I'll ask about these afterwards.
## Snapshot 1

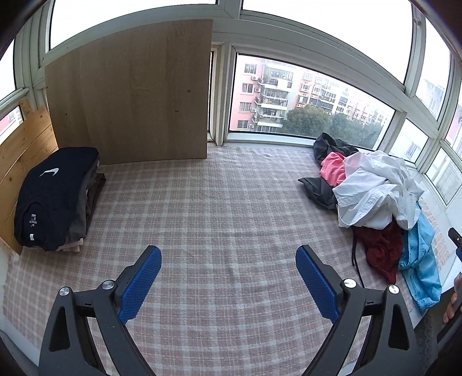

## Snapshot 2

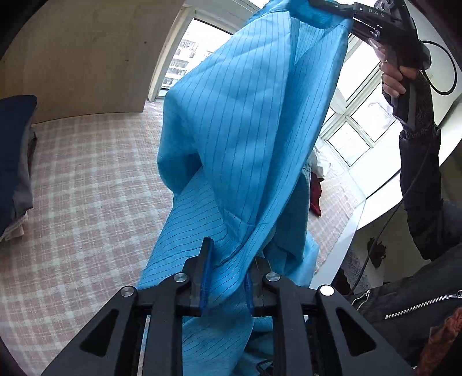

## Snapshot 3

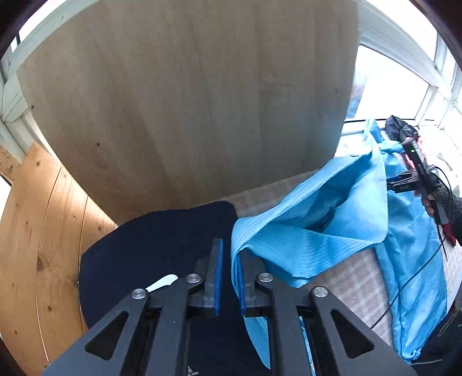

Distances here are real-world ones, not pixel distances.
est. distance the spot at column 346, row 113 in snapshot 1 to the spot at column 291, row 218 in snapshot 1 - 56 centimeters
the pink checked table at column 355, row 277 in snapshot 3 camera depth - 27 centimeters
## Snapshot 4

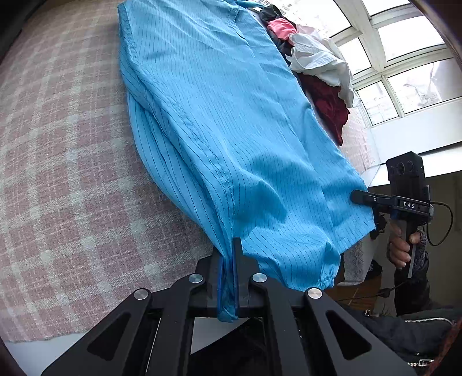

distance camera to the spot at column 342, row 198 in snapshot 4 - 21 centimeters
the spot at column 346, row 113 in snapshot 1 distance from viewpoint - 57 centimeters
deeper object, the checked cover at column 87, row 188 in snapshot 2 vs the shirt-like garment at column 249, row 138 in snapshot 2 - The checked cover
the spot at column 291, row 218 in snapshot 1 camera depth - 40 centimeters
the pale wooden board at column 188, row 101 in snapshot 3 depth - 23 centimeters
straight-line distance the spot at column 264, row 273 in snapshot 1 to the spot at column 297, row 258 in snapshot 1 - 23 centimeters
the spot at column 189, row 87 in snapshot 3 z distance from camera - 21 centimeters
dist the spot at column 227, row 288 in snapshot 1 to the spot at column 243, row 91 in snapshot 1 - 55 centimeters
